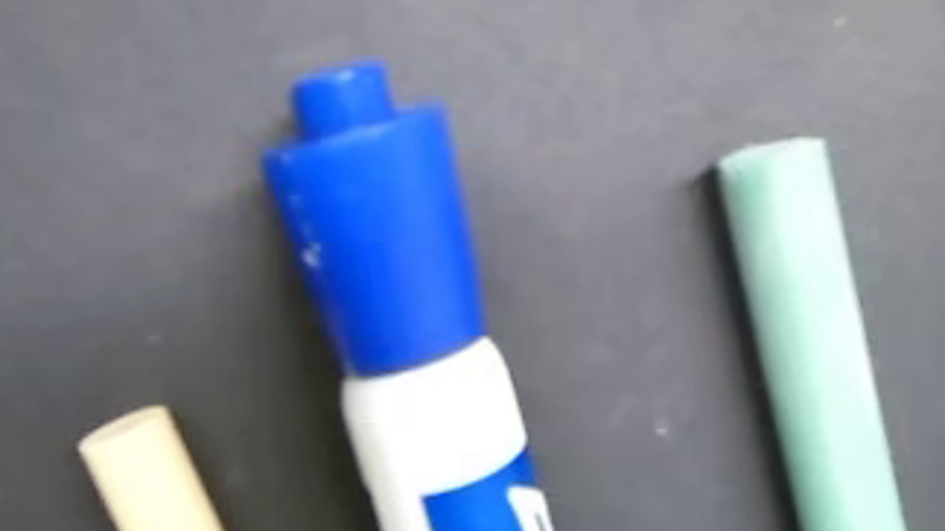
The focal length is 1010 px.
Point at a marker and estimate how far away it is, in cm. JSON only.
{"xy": [366, 188], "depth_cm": 8.8}
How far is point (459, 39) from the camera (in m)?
0.10
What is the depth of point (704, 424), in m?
0.11
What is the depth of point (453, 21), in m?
0.10
